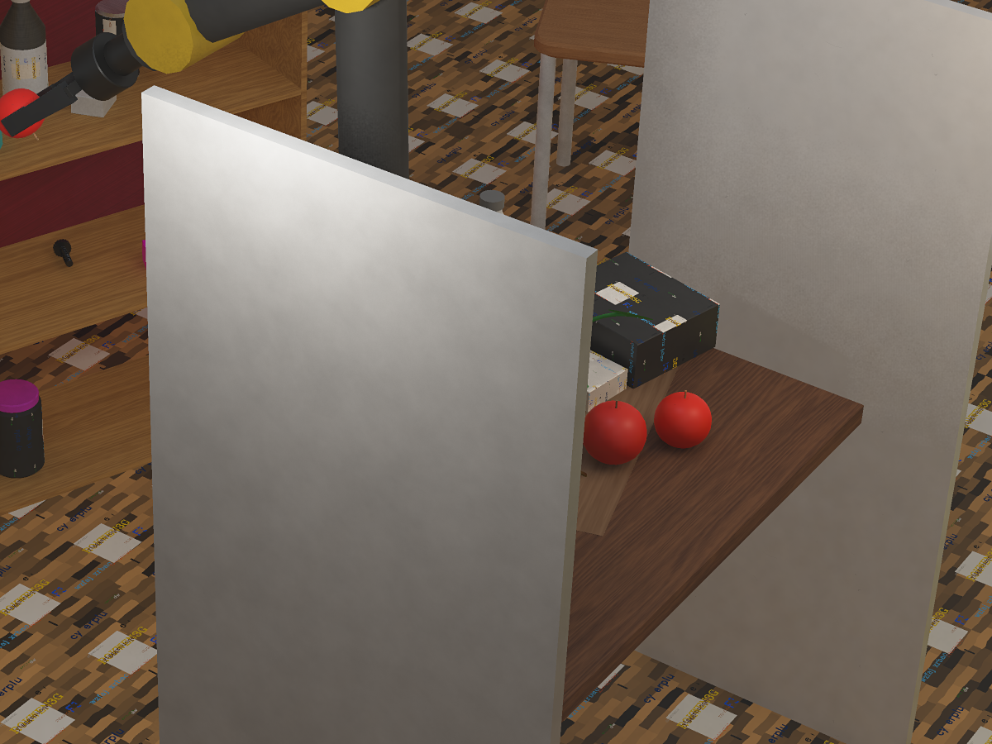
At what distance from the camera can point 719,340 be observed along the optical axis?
12.613 feet

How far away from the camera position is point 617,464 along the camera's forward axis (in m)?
3.206

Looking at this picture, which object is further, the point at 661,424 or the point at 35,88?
the point at 35,88

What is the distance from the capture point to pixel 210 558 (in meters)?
3.015

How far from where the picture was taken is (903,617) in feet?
12.746

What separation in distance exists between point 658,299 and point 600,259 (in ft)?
5.797

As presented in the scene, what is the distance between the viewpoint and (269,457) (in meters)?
2.886

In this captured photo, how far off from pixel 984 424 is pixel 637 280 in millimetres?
1497

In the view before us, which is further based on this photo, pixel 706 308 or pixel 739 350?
pixel 739 350

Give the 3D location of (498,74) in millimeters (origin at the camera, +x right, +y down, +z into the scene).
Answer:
(6, -621, 5773)

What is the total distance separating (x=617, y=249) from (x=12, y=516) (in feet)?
4.436

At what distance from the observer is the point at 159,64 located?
3136mm

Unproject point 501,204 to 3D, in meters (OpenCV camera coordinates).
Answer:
(0.006, -0.201, 3.315)

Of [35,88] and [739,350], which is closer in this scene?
[739,350]

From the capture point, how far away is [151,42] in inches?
123.13

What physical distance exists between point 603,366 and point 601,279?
0.485 ft

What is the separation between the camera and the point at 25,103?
329.1 cm

